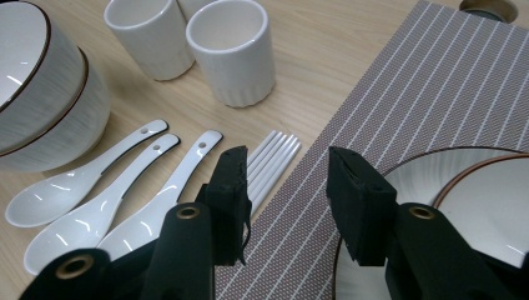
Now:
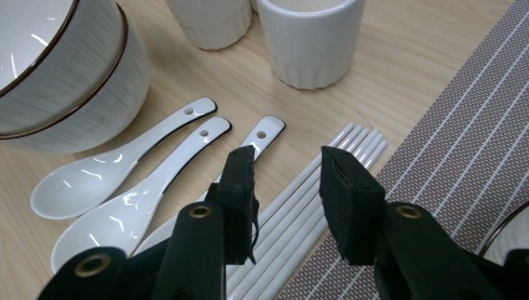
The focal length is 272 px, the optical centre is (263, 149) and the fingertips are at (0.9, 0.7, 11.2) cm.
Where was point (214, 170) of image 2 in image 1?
[165, 177]
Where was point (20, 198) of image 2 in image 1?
out of view
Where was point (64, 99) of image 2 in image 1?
[35, 124]
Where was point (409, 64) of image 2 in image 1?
[319, 82]
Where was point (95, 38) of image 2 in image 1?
[60, 76]
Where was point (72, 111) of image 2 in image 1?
[43, 134]
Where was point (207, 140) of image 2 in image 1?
[159, 153]
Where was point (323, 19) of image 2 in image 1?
[240, 53]
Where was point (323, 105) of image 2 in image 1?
[254, 119]
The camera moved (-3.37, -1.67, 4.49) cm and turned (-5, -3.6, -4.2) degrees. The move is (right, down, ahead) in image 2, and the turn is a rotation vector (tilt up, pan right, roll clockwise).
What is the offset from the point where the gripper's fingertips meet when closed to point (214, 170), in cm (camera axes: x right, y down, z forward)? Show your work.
Match in image 1: (165, 177)
Lens distortion: small
Without the rotation = (165, 177) rotated by (5, 3.6, 4.2) degrees = (183, 146)
Disparity in x = 183 − 214 = -31 px
Pixels from centre = 183 − 263 = -80 px
Depth = (focal length × move right − pixels from centre × move ahead) / disparity = (272 × (-3.37) − (-80) × 4.49) / (-31) = (-916.64 − (-359.2)) / (-31) = -557.44 / (-31) = 18.0 cm
Right of the camera = (x − centre x) × depth / focal length = (214 − 263) × 18.0 / 272 = -3.2 cm
Down from the camera = (y − centre y) × depth / focal length = (170 − 149) × 18.0 / 272 = 1.4 cm
From the fingertips = (right, down, depth) − fingertips = (-3.2, 1.4, 18.0) − (0.9, 0.7, 11.2) = (-4.1, 0.7, 6.8) cm
Would the fingertips close on that exact spot? no
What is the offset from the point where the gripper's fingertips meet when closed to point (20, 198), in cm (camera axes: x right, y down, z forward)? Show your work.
Match in image 1: out of view, so can't triangulate
Depth ≈ 20.4 cm
Right of the camera ≈ -18.4 cm
Down from the camera ≈ 3.7 cm
From the fingertips = (right, down, depth) − fingertips = (-18.4, 3.7, 20.4) − (0.9, 0.7, 11.2) = (-19.3, 3.0, 9.2) cm
Would the fingertips close on that exact spot? no
